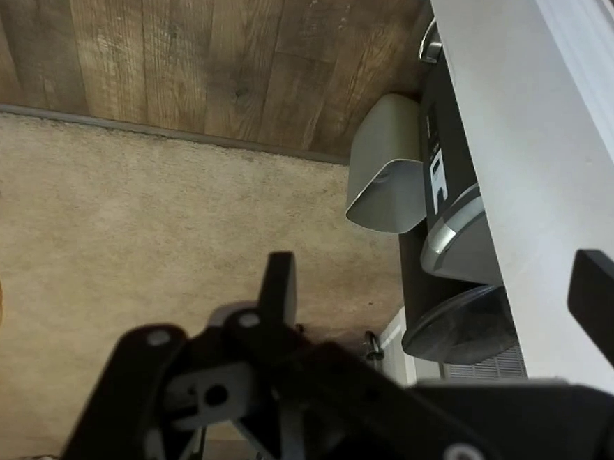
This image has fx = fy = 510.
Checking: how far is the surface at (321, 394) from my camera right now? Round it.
3 inches
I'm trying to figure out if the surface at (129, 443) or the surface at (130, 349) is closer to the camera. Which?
the surface at (129, 443)
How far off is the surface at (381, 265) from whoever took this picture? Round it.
80 inches
